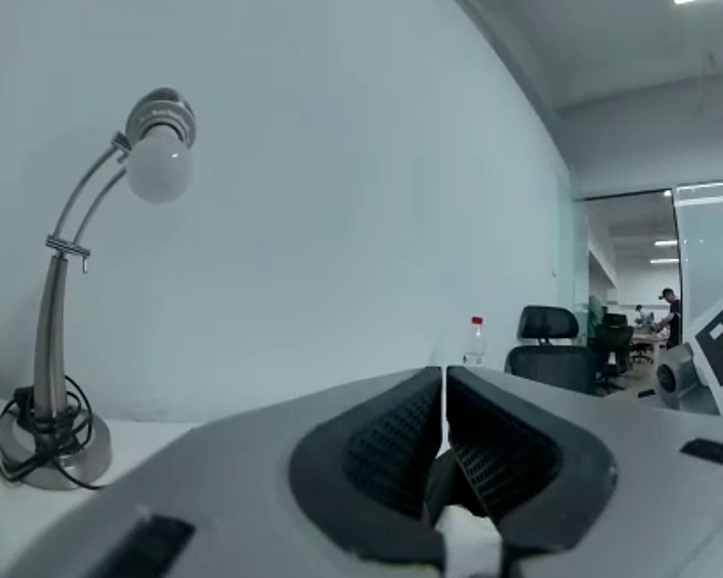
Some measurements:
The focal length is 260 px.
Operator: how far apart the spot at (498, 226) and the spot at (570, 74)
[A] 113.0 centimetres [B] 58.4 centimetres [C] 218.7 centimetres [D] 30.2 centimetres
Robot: C
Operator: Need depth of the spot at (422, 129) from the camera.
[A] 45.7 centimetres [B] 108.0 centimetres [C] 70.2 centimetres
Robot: C
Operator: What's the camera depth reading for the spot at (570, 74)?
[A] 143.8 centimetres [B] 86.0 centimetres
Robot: A
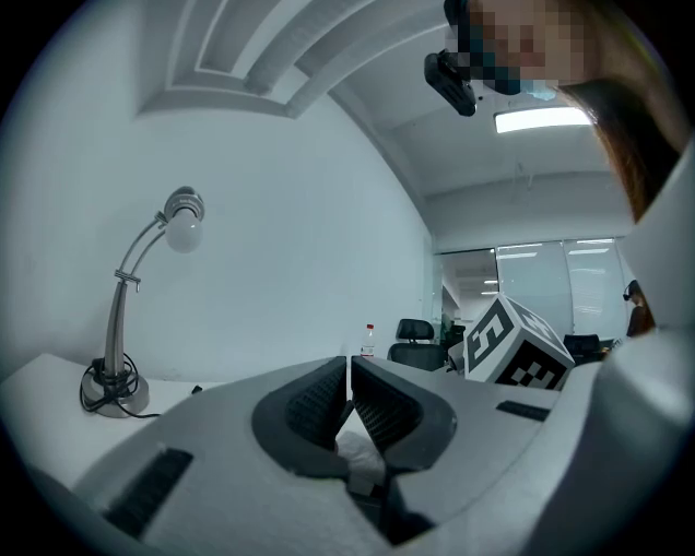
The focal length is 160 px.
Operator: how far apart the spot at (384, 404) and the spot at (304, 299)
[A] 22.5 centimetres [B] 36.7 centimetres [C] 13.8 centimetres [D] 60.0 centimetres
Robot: D
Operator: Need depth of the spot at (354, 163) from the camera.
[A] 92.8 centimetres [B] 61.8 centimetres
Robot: A
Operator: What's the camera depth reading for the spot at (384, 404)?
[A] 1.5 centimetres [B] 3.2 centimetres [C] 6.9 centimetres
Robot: C
